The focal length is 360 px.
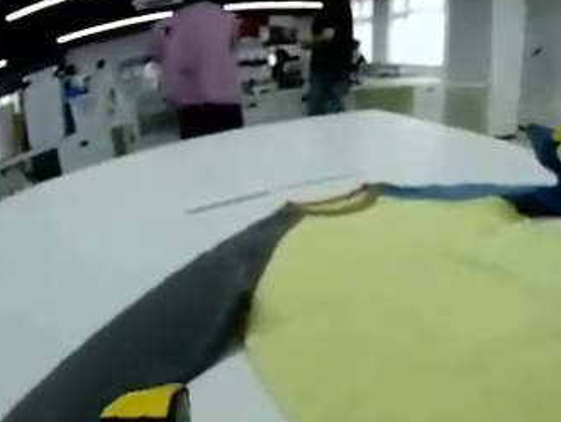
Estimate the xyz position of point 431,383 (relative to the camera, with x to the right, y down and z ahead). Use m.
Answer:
(0.087, 0.106, 0.187)

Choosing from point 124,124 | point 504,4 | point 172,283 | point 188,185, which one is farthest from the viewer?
point 504,4

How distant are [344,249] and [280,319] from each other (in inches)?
4.44

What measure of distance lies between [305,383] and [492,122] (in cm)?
457.7

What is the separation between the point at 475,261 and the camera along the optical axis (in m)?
0.30

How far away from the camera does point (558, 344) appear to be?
0.18 meters

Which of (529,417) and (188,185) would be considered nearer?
(529,417)

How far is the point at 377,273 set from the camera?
30.5cm

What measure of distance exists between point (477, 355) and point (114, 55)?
669.0 centimetres

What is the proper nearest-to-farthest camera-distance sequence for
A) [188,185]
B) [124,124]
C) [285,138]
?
[188,185], [285,138], [124,124]

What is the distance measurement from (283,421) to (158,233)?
1.091 ft

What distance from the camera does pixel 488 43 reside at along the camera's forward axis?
3494mm

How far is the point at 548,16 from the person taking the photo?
3438mm

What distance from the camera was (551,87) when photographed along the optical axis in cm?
366.7

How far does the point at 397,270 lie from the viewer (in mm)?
307

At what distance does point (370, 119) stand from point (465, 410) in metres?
1.00

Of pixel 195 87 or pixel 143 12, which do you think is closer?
pixel 195 87

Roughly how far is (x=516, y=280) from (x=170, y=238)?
390 millimetres

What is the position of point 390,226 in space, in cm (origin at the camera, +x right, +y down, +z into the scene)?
(12.1, 1.6, 38.3)

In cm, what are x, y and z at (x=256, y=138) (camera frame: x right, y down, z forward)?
(-6.9, -19.0, 94.5)

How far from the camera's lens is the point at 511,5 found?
337.0 centimetres

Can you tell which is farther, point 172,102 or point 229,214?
point 172,102

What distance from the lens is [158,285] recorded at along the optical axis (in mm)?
344
